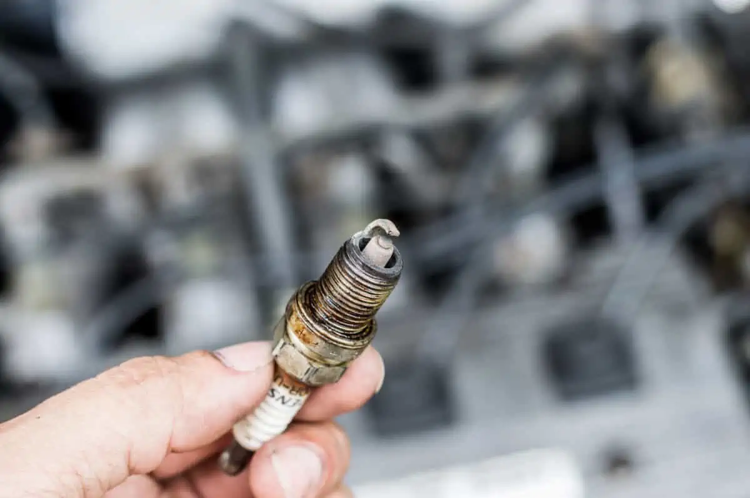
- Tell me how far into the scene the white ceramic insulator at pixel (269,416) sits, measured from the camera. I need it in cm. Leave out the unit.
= 18
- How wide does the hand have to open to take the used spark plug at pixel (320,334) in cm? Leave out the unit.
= 2
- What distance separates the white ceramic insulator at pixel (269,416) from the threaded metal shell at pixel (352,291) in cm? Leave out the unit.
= 5
